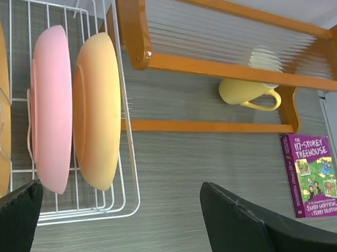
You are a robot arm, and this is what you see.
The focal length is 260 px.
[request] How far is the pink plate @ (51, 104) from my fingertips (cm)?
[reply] approx. 12.3 cm
